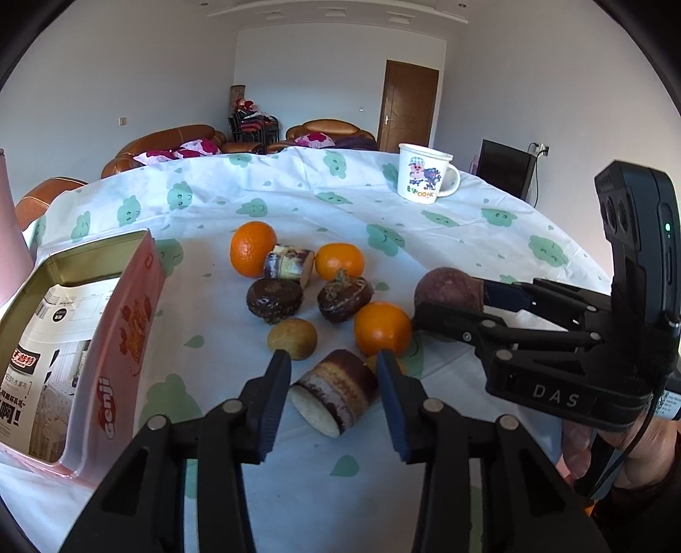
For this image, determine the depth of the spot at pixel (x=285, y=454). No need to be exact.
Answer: 11 centimeters
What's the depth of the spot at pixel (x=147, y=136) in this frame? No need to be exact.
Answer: 190 centimeters
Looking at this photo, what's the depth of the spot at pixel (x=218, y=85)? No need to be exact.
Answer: 291 centimeters
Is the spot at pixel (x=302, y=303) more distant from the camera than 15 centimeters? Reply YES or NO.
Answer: YES
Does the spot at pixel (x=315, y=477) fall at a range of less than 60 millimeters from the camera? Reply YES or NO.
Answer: NO
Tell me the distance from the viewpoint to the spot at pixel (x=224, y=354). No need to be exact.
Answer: 15 centimeters
